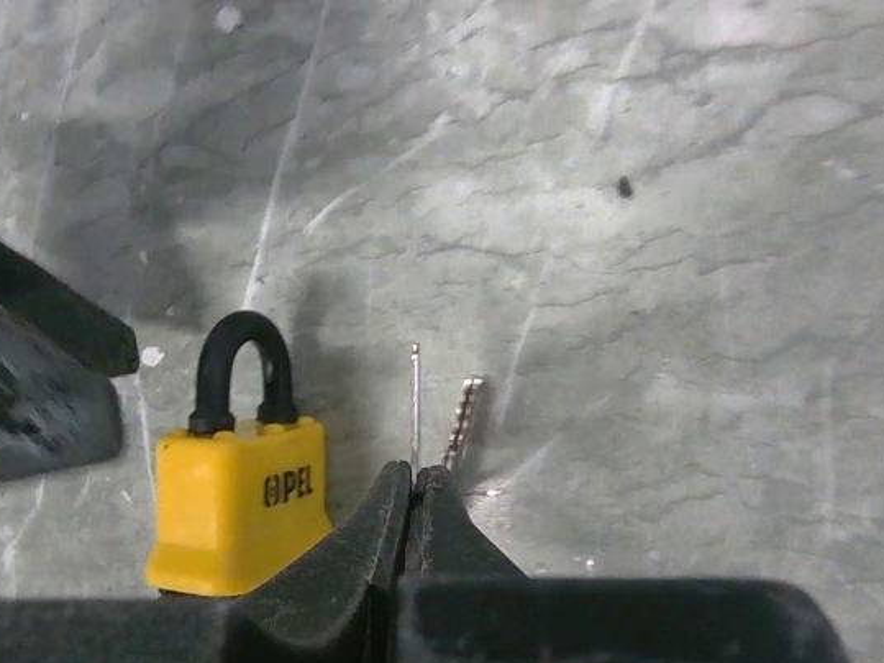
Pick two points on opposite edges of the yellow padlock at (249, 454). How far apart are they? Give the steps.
True size ≈ 4.2 cm
Opposite edges: (156, 447), (324, 461)
Size in the image = √((324 − 156)² + (461 − 447)²) = 169 px
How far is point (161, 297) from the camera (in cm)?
20.4
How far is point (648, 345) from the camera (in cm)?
16.1
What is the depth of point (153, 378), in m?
0.209
